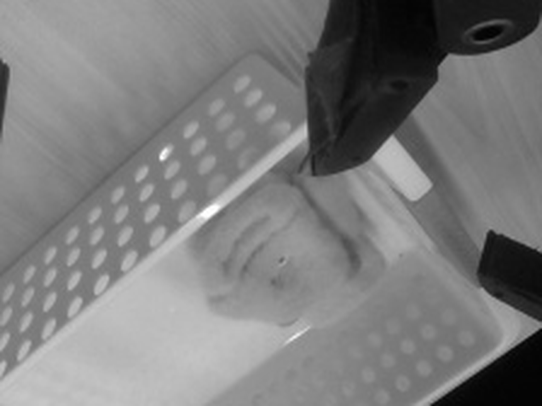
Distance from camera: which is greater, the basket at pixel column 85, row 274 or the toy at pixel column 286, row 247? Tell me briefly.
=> That would be the toy.
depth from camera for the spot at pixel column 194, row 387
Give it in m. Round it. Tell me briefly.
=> It's about 0.37 metres away.
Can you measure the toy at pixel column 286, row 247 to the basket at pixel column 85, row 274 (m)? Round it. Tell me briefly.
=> My estimate is 0.09 metres.
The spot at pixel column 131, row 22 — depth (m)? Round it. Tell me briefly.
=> 0.21 metres from the camera.
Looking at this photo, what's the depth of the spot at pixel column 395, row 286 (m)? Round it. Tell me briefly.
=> Depth: 0.35 metres.
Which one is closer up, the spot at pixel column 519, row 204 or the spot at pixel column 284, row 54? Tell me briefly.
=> The spot at pixel column 284, row 54 is nearer.
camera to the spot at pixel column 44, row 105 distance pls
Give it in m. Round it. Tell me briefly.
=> Close to 0.22 metres.
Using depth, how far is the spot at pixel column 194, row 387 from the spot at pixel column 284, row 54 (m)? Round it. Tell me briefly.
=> 0.24 metres or so.
